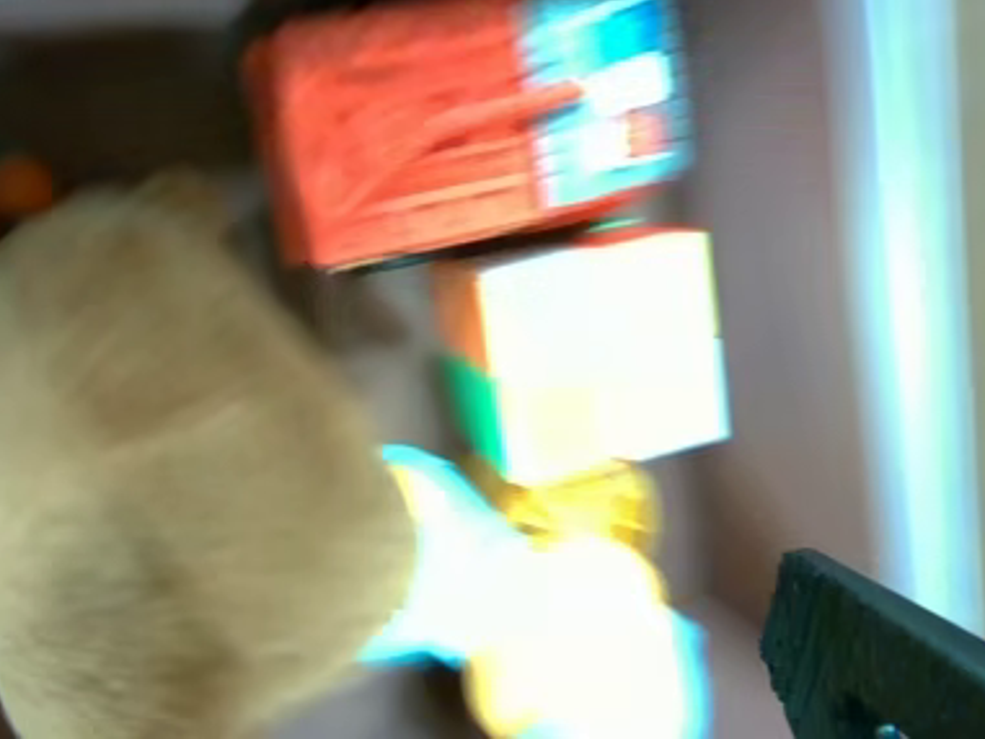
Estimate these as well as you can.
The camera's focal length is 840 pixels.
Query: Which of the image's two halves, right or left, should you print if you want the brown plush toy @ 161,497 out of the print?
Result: right
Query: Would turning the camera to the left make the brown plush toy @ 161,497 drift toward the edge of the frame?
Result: no
